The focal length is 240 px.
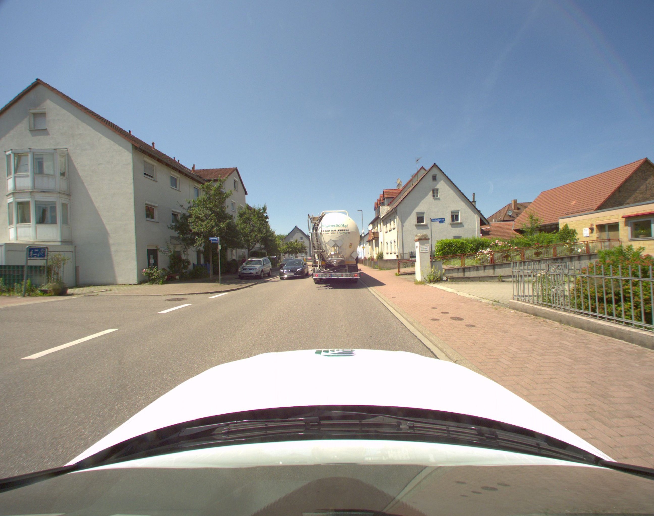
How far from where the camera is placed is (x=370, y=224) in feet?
154

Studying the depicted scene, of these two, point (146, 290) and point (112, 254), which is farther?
point (112, 254)

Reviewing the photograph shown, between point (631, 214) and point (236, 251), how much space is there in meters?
32.2

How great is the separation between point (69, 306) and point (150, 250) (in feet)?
27.9

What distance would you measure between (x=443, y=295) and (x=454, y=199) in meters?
22.4

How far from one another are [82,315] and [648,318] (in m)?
12.6

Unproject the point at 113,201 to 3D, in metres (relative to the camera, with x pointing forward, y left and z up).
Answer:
(14.50, 12.95, 3.24)

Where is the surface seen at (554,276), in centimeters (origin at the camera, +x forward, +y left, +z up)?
(560, -510, -44)

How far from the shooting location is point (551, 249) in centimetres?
1793

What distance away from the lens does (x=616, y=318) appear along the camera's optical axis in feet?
12.7

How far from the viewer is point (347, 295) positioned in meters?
9.64

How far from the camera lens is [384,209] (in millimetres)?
36002

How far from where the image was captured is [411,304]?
24.3ft

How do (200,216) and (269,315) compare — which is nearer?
(269,315)

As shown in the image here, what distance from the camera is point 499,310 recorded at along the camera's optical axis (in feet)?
19.9

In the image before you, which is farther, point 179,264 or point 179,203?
point 179,203

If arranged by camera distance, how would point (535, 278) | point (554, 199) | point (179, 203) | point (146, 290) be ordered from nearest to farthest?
point (535, 278) < point (146, 290) < point (179, 203) < point (554, 199)

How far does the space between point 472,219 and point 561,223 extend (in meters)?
7.67

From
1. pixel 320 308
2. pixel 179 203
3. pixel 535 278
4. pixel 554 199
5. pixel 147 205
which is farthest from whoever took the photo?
pixel 554 199

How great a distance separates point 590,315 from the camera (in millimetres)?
4390

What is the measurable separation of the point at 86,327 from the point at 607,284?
10.8 m

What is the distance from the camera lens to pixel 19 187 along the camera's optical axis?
13.6 m

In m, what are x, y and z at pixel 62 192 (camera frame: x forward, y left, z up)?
(14.16, 15.56, 3.66)
